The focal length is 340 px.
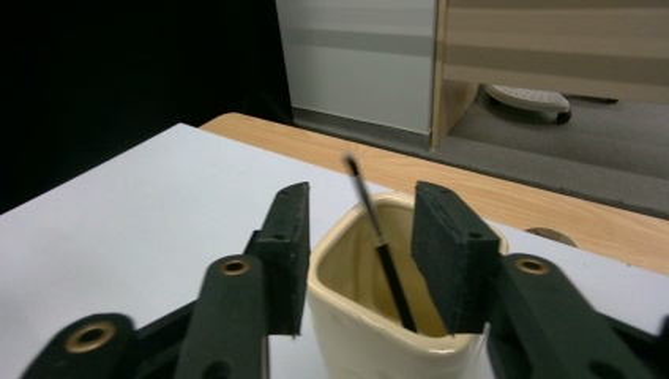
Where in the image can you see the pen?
(379,237)

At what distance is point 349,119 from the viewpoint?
171.4 cm

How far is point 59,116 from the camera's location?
0.991 meters

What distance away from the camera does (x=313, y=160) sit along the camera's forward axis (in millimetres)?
473

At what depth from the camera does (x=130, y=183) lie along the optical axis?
0.439m

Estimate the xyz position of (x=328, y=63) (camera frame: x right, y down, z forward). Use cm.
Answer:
(-1.8, -58.7, 158.7)

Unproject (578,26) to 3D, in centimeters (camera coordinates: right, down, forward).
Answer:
(75.0, -50.3, 103.8)

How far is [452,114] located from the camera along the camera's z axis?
63.13 inches

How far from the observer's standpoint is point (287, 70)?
1.753 metres

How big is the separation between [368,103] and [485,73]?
51.7 centimetres

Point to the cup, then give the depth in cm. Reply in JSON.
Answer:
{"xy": [371, 332], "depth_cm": 13.3}

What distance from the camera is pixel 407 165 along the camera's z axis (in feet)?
1.425

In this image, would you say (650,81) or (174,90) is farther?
(174,90)

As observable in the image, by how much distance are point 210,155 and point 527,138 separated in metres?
1.513

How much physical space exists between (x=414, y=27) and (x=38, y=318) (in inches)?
52.93

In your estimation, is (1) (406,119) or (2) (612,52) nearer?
(2) (612,52)

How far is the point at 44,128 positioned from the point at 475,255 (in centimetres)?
125.1

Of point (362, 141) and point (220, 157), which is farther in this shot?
point (362, 141)

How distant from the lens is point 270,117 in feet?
5.274
